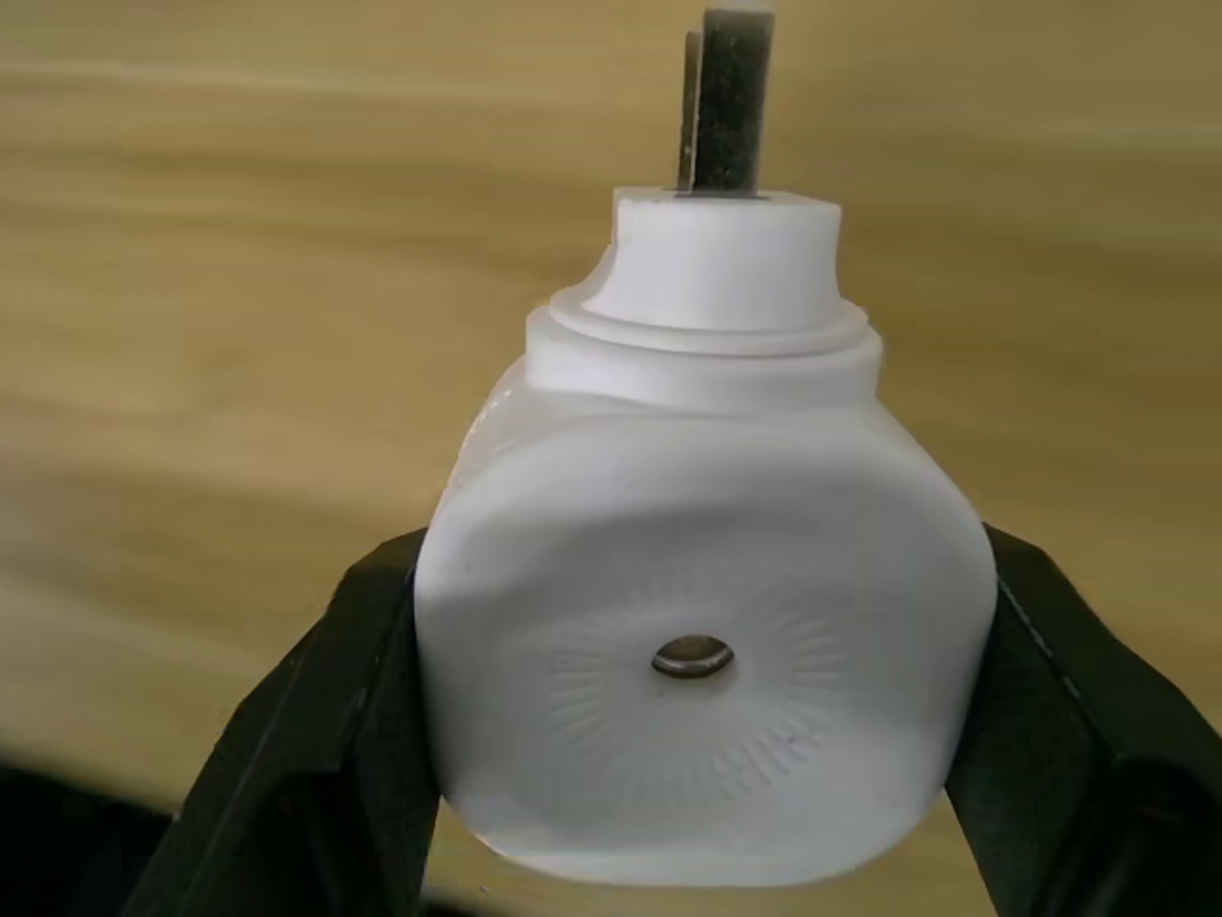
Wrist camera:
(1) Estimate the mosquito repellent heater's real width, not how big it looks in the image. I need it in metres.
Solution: Looks like 0.054 m.
